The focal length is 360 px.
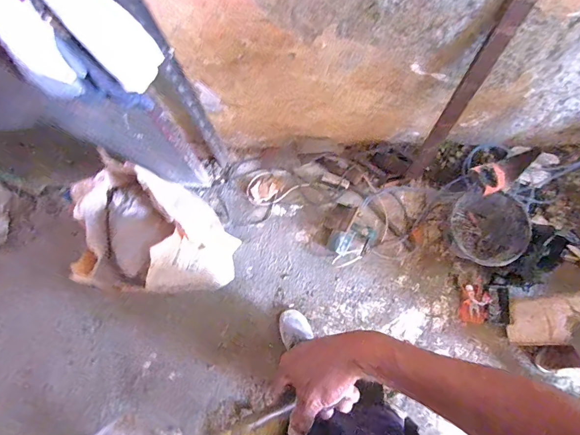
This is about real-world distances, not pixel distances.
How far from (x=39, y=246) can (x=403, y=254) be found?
1447 millimetres

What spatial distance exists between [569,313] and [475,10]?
1.035m

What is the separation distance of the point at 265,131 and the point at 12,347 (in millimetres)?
1281

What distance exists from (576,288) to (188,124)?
1534mm

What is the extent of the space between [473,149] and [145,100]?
1187 mm

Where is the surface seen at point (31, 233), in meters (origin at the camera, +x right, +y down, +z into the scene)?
(-1.030, 0.068, 1.470)

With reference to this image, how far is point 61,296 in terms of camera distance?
1.434m

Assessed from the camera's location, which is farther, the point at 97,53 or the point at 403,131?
the point at 403,131

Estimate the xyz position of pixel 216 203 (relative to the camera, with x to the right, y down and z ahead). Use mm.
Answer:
(-295, -55, 1468)

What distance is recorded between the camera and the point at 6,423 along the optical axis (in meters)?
1.317

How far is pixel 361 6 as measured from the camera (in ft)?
2.577

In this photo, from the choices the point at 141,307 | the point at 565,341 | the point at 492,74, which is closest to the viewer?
the point at 492,74

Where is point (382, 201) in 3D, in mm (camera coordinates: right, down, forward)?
(374, -63, 1429)

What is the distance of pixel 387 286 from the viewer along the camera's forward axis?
1364 millimetres

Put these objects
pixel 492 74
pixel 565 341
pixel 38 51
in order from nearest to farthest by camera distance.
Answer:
1. pixel 38 51
2. pixel 492 74
3. pixel 565 341

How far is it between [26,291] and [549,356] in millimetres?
1954

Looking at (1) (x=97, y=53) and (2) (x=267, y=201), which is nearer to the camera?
(1) (x=97, y=53)

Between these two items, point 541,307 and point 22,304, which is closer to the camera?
point 541,307

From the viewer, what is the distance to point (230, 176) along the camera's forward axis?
1.502 metres

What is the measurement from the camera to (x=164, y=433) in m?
1.263

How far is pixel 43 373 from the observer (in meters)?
1.359

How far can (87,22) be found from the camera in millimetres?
707

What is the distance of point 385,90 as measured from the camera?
1103 mm
